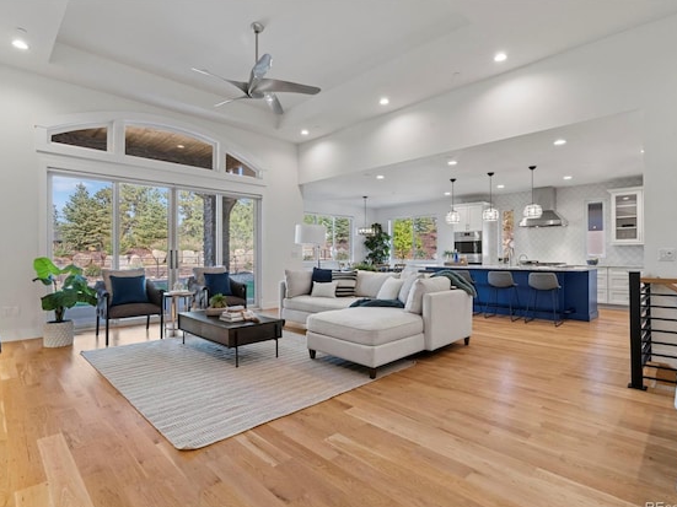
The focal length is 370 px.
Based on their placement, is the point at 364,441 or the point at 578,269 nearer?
the point at 364,441

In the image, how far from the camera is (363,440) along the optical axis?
2279mm

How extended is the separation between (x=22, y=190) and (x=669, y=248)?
7473 millimetres

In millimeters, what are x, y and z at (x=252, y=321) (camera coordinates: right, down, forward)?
(-894, 703, 3859)

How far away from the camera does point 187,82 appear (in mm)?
5883

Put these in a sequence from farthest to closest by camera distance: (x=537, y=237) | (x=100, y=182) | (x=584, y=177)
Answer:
(x=537, y=237) > (x=584, y=177) > (x=100, y=182)

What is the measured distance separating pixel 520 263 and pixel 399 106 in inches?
177

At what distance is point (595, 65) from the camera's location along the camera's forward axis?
4.18 meters

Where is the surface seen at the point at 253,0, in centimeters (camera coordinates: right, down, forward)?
(-89, -267, 394)

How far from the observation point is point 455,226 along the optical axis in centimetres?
988

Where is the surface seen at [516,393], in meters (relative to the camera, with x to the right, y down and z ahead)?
(1.44, 1.13, 3.04)

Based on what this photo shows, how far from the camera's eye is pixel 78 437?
7.41 feet

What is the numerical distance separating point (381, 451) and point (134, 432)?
5.09ft

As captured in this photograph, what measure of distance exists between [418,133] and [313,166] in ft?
8.38

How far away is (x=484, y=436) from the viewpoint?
2.33 meters

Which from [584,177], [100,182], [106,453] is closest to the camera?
[106,453]

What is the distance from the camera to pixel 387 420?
2.54 m

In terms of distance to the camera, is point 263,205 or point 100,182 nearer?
point 100,182

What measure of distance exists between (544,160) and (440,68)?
251cm

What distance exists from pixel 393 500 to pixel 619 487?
3.65ft

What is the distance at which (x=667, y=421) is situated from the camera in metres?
2.54

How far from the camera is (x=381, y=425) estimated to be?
2473 millimetres

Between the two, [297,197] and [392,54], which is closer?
[392,54]
